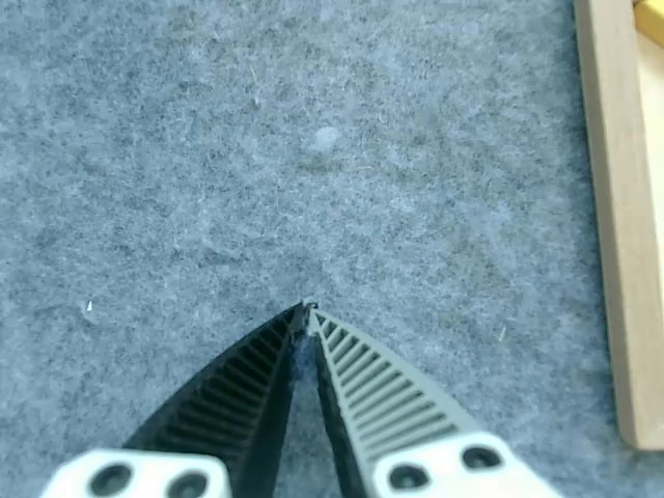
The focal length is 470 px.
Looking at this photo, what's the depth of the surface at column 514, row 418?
~0.126 m
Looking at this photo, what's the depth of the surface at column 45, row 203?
~0.147 m
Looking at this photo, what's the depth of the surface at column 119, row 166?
~0.144 m
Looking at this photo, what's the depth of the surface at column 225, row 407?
~0.093 m
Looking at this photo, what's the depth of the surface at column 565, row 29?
~0.128 m
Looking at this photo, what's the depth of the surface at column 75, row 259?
~0.145 m
